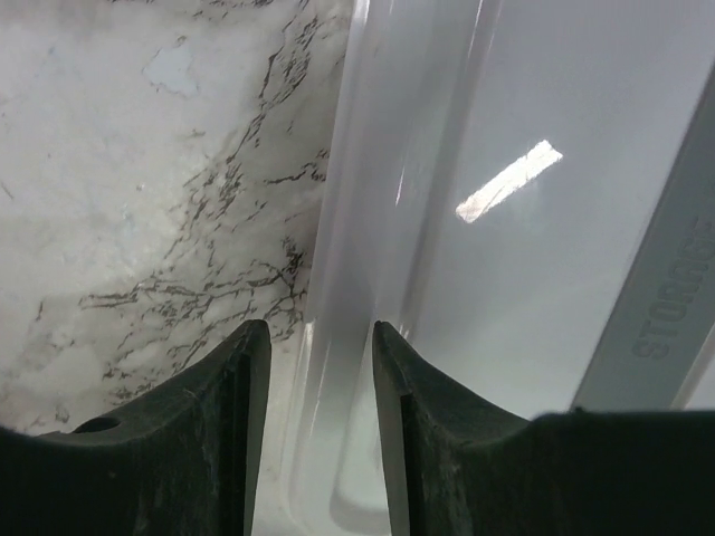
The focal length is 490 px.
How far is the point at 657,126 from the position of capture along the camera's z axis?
0.134m

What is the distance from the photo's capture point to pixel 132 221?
15.3cm

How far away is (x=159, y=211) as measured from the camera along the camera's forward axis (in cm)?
15.2

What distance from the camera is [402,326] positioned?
16.2cm

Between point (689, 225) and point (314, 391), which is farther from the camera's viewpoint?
point (314, 391)

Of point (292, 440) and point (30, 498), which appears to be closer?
point (30, 498)

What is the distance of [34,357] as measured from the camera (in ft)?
0.562

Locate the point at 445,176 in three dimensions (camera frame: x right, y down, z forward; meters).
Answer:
(0.026, -0.027, 0.144)

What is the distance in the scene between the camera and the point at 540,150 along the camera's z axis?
5.46 inches

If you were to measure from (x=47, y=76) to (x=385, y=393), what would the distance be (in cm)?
13.1

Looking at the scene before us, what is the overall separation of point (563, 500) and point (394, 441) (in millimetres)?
64

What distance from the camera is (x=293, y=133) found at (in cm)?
14.4

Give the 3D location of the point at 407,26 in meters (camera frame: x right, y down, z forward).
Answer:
(0.013, -0.065, 0.131)

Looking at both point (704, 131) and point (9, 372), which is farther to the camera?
point (9, 372)

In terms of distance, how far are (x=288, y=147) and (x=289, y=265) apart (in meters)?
0.038

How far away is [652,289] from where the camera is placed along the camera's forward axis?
5.92 inches

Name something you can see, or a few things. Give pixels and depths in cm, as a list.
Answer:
- white lid [486, 268]: 15.2 cm

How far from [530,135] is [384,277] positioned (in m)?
0.060
